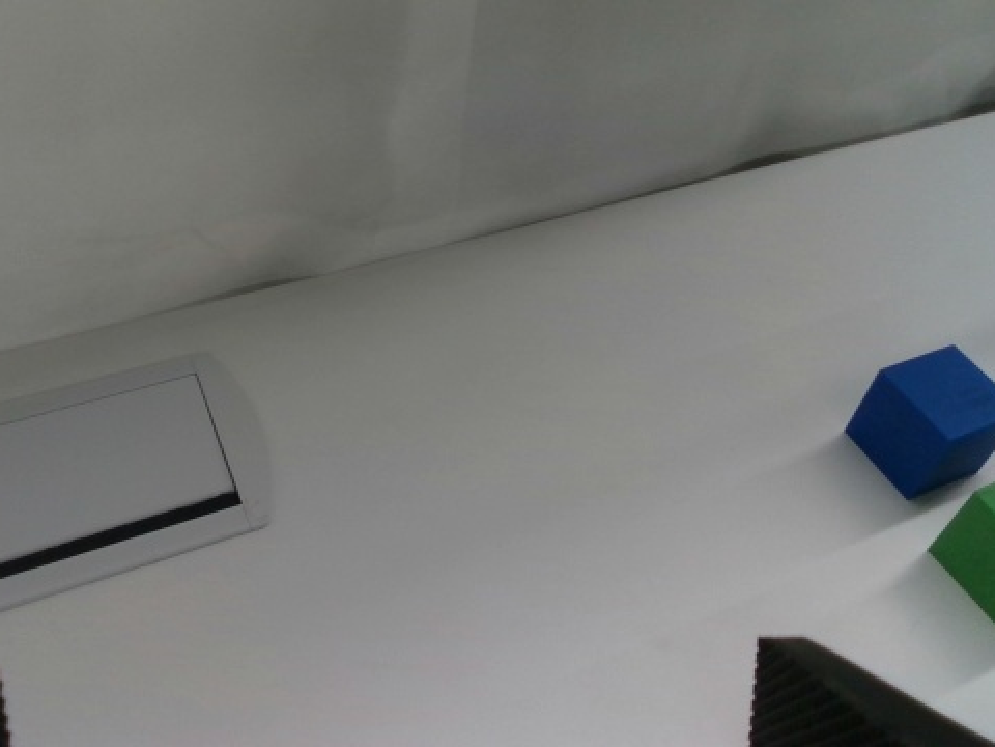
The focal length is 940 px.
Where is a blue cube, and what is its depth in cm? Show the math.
Pixel: (935, 416)
Edges: (881, 472), (977, 368)
Size in the image = √((977 - 881)² + (472 - 368)²) = 142 px
Real size ≈ 6.4 cm
Distance from the camera = focal length × real size / size in the image = 940 × 6.4 / 142 = 42.4 cm
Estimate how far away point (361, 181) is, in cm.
52.9
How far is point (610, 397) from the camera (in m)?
0.494
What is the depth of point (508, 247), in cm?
57.5
